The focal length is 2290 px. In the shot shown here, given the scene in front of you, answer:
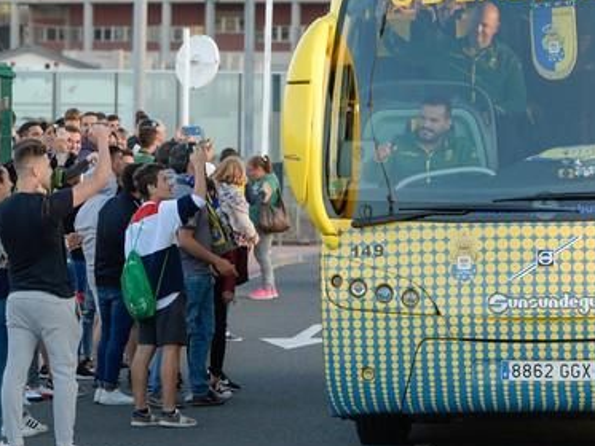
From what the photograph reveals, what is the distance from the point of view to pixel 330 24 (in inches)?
491

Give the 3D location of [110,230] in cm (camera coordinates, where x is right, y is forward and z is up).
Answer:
(-128, 1561, -5)

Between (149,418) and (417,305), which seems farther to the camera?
(149,418)

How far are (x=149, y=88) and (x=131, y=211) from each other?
38.0m

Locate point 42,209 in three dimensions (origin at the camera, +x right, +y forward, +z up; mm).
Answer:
(-1386, 12401, 74)

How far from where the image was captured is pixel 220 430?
14504mm

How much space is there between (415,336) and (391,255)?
1.46ft

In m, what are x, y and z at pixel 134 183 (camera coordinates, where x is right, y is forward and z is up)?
(-1.09, 15.34, 0.26)

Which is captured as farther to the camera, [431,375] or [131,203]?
[131,203]

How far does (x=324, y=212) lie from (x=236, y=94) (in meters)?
40.0

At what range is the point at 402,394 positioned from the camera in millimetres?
12098

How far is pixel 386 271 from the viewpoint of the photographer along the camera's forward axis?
12.0m

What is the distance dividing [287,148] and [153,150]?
7.05 metres

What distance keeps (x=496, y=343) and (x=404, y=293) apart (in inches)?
21.5

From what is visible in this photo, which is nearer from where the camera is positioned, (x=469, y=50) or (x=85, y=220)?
(x=469, y=50)

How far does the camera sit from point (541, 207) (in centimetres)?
1196

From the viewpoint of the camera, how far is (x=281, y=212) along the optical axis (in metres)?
24.6

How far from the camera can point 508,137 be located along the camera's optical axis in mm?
12191

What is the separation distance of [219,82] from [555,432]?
38.6 meters

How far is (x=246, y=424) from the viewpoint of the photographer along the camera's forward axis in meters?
14.8

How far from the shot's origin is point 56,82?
51319 millimetres
